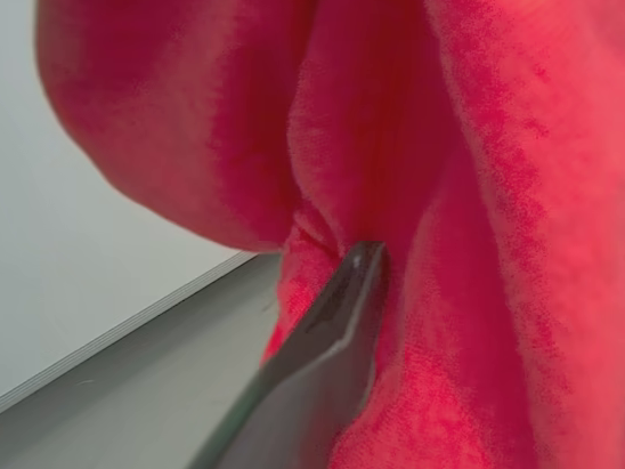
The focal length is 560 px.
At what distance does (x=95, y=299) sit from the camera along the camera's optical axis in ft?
2.010

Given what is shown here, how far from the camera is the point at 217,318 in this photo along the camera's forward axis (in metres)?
0.736

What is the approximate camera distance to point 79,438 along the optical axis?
2.123 feet

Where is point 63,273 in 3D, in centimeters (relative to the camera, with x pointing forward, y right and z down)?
(58.0, -21.5, 3.4)

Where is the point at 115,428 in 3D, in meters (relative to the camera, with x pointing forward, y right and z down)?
(0.648, -0.192, 0.197)

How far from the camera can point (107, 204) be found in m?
0.571

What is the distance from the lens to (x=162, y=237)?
623mm

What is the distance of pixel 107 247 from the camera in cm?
59.3

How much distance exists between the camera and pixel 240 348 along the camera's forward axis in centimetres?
69.4

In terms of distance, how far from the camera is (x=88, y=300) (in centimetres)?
60.9

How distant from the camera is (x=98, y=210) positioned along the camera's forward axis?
56.9 centimetres
